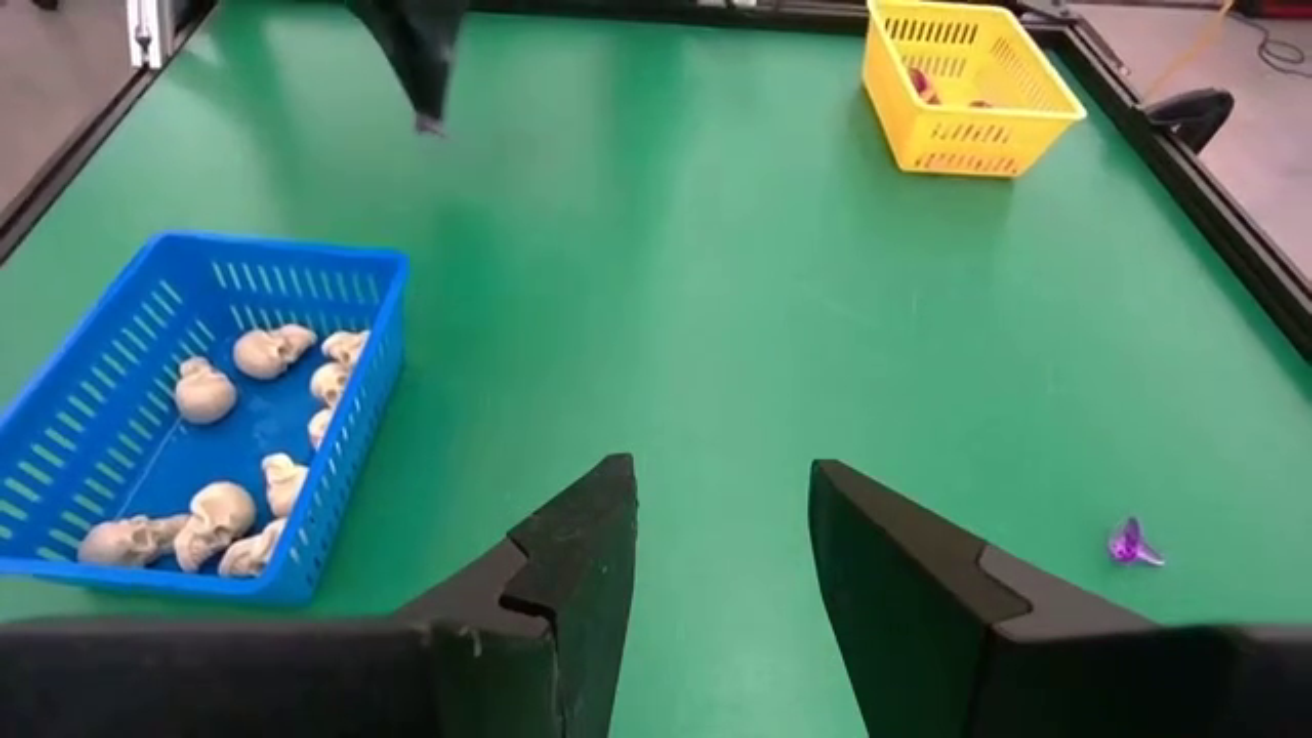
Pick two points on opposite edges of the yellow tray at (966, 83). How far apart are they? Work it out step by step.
Real size ≈ 14.3 cm
Opposite edges: (863, 84), (1074, 94)
Size in pixels = √((1074 − 863)² + (94 − 84)²) = 211 px
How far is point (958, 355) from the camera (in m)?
0.360
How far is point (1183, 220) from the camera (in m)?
0.456
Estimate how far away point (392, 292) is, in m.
0.277
